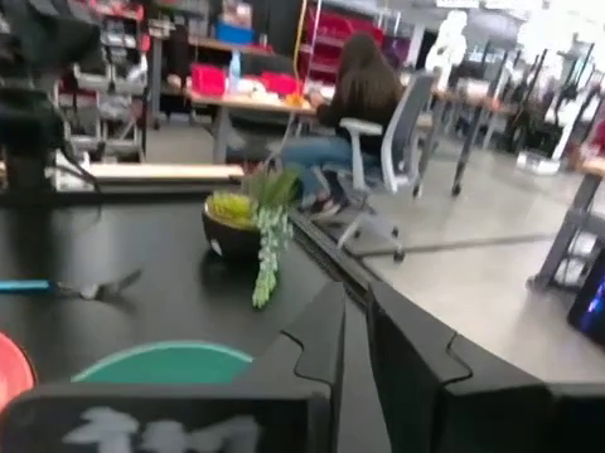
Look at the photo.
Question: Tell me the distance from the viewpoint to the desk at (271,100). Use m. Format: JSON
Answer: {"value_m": 2.38}

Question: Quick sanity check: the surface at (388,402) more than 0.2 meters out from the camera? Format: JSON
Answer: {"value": false}

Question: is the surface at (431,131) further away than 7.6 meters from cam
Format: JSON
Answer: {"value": false}

